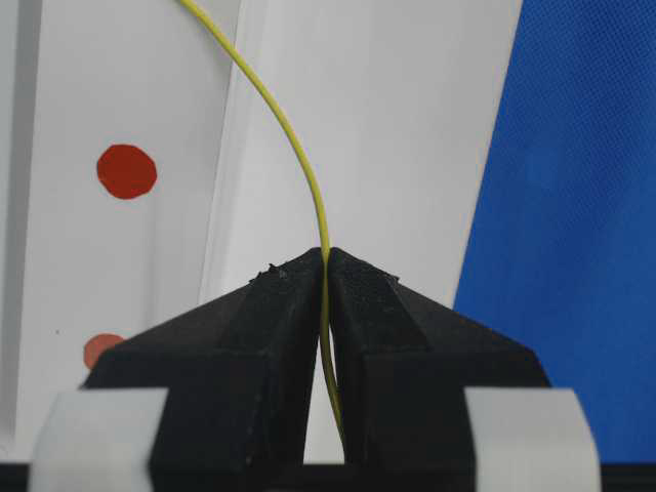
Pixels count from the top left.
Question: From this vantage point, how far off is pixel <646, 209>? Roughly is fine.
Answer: 22 cm

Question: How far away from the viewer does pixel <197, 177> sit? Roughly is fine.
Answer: 19 cm

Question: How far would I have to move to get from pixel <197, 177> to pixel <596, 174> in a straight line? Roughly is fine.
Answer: 13 cm

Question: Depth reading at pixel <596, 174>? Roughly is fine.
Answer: 22 cm

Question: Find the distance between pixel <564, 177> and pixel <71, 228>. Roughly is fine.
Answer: 16 cm

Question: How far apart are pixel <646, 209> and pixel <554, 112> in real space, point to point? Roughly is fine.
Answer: 5 cm

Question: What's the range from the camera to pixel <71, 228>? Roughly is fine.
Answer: 19 cm

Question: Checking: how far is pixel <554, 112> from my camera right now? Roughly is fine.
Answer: 21 cm

